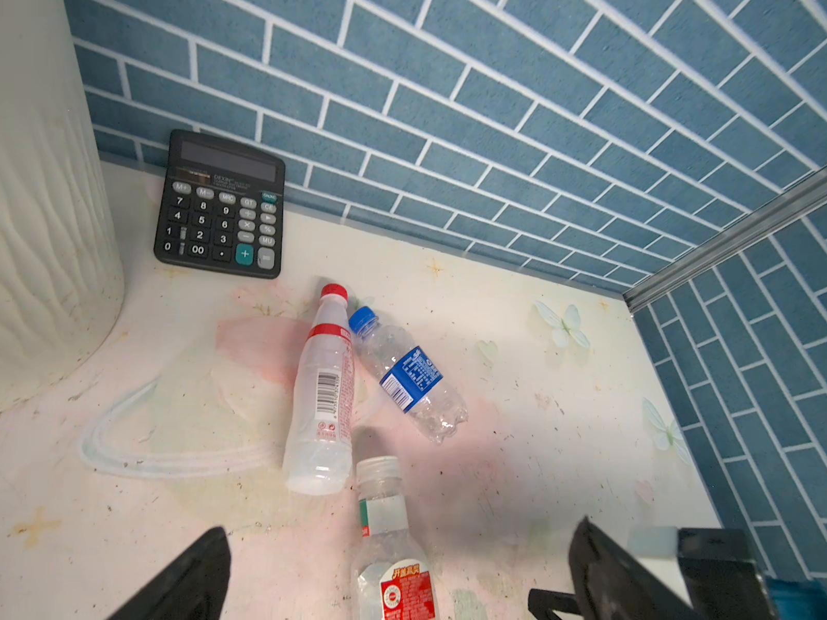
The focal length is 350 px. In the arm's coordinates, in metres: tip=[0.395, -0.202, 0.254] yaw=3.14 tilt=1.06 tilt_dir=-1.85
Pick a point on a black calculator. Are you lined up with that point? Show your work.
Black calculator: at (221, 207)
Where the gripper would land if it went straight down: (264, 555)
Gap right in the picture ≈ -0.103 m
Gap up in the picture ≈ 0.307 m
Picture right, in the arm's axes = (cos(yaw), sin(yaw)) = (cos(3.14), sin(3.14)) = (-1.000, 0.002)
Picture up, in the arm's axes = (-sin(yaw), cos(yaw)) = (-0.002, -1.000)
Move = gap right × picture right + gap up × picture up = -0.103 × (-1.000, 0.002) + 0.307 × (-0.002, -1.000) = (0.102, -0.307) m
Goal = tip + move = (0.395, -0.202) + (0.102, -0.307) = (0.497, -0.509) m
Distance to move = √(0.102² + (-0.307)²) = 0.324 m
Lined up (within 0.02 m)? 0.324 ≥ 0.02, so no
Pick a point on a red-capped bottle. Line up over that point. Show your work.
Red-capped bottle: at (324, 391)
Where the gripper would land if it went straight down: (264, 555)
Gap right in the picture ≈ 0.022 m
Gap up in the picture ≈ 0.114 m
Picture right, in the arm's axes = (cos(yaw), sin(yaw)) = (cos(3.14), sin(3.14)) = (-1.000, 0.002)
Picture up, in the arm's axes = (-sin(yaw), cos(yaw)) = (-0.002, -1.000)
Move = gap right × picture right + gap up × picture up = 0.022 × (-1.000, 0.002) + 0.114 × (-0.002, -1.000) = (-0.022, -0.114) m
Goal = tip + move = (0.395, -0.202) + (-0.022, -0.114) = (0.373, -0.316) m
Distance to move = √((-0.022)² + (-0.114)²) = 0.116 m
Lined up to begin with (within 0.02 m)? 0.116 ≥ 0.02, so no
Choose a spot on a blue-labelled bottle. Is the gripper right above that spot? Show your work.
Blue-labelled bottle: at (410, 375)
Where the gripper would land if it went straight down: (264, 555)
Gap right in the picture ≈ 0.107 m
Gap up in the picture ≈ 0.143 m
Picture right, in the arm's axes = (cos(yaw), sin(yaw)) = (cos(3.14), sin(3.14)) = (-1.000, 0.002)
Picture up, in the arm's axes = (-sin(yaw), cos(yaw)) = (-0.002, -1.000)
Move = gap right × picture right + gap up × picture up = 0.107 × (-1.000, 0.002) + 0.143 × (-0.002, -1.000) = (-0.107, -0.143) m
Goal = tip + move = (0.395, -0.202) + (-0.107, -0.143) = (0.288, -0.345) m
Distance to move = √((-0.107)² + (-0.143)²) = 0.179 m
Lined up (within 0.02 m)? 0.179 ≥ 0.02, so no
